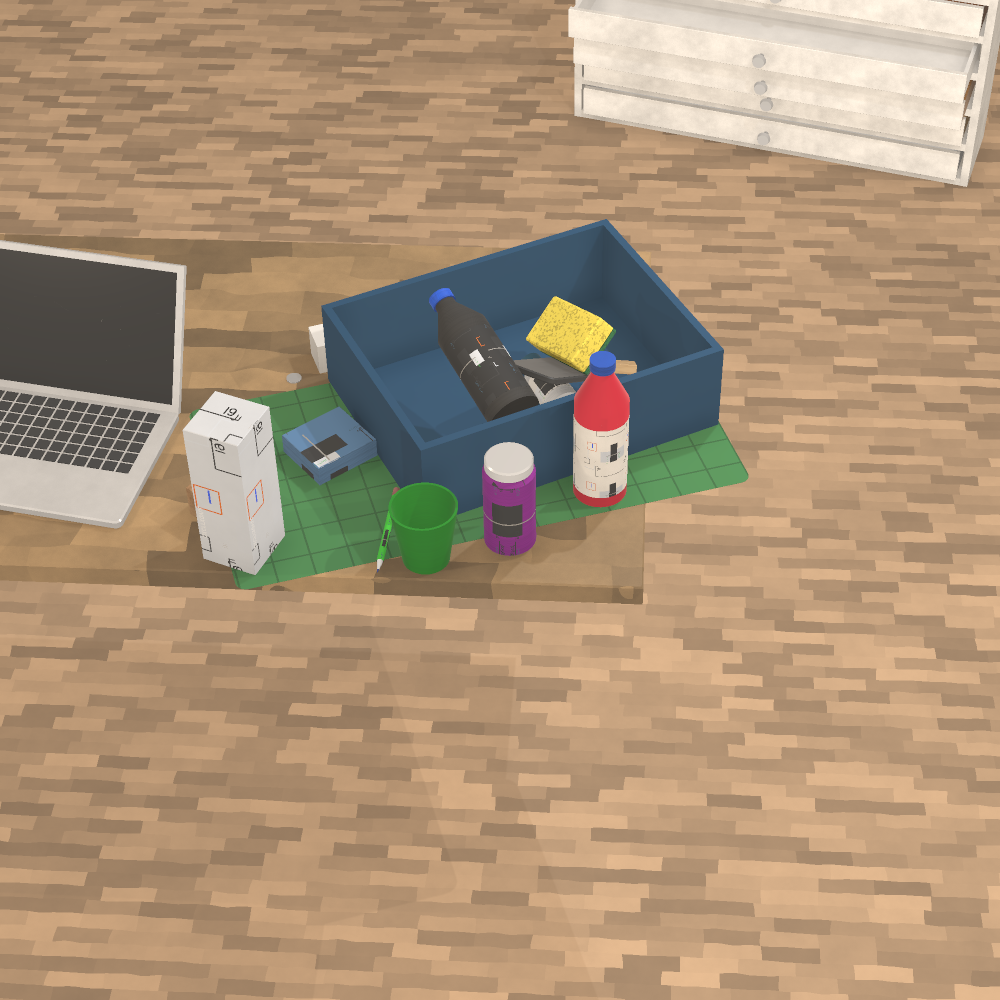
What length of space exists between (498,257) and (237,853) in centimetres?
102.0

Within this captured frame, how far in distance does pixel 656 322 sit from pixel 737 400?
1203 millimetres

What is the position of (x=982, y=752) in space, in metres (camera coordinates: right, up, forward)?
(0.744, -0.390, 3.164)

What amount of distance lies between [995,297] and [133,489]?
2.104 meters

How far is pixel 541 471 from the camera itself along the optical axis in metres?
2.456

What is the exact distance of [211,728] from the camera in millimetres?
3225

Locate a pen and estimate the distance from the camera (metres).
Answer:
[385,537], 2.400 metres

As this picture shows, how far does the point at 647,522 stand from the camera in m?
3.545

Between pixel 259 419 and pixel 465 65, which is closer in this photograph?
pixel 259 419

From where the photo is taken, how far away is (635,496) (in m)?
2.456

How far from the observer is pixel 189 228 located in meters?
4.192

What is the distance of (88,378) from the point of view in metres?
2.575

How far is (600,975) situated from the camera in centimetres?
288.4

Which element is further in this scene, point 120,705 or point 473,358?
point 120,705

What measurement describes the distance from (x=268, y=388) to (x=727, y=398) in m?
1.368

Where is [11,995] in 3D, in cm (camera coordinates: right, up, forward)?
(-68.5, -69.5, 287.7)

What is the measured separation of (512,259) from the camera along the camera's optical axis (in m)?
2.620

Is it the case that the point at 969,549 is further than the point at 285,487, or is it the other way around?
the point at 969,549
